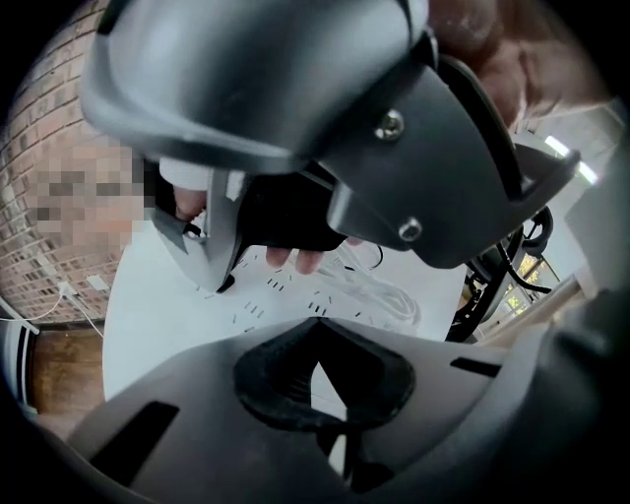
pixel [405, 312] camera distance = 18 centimetres.
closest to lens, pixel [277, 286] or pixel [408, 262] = Pixel [277, 286].
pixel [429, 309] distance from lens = 20 centimetres.
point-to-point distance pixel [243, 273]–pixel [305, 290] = 6 centimetres.
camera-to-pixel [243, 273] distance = 14 centimetres.
